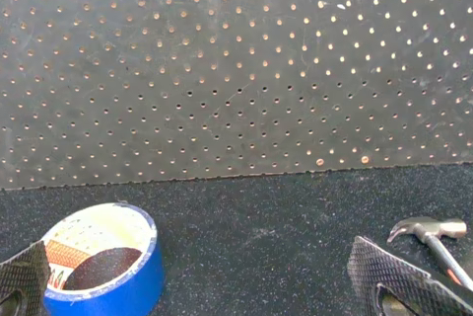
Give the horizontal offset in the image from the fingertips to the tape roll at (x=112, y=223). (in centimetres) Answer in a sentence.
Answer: The lateral move that lines the hand up with the tape roll at (x=112, y=223) is 7.7 cm left.
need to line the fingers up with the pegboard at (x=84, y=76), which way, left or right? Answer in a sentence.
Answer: Horizontally, the pegboard at (x=84, y=76) is offset from the gripper to the left.
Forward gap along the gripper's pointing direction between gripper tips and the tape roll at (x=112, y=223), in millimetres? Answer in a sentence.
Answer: Measured along the approach axis, the fingertips are short of the tape roll at (x=112, y=223) by 136 mm.
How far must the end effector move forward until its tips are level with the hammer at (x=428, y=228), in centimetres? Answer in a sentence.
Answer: Ignoring sideways offset, the hammer at (x=428, y=228) is ahead of the fingertips along the gripper's pointing direction by 13.3 cm.
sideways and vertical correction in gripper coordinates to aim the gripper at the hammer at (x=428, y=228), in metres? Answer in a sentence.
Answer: To line the gripper up with the hammer at (x=428, y=228) in its own frame, it should move 0.189 m right and 0.115 m down.
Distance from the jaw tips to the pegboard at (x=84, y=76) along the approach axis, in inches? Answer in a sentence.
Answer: The forward distance from the fingertips along the gripper's axis to the pegboard at (x=84, y=76) is 9.7 in.
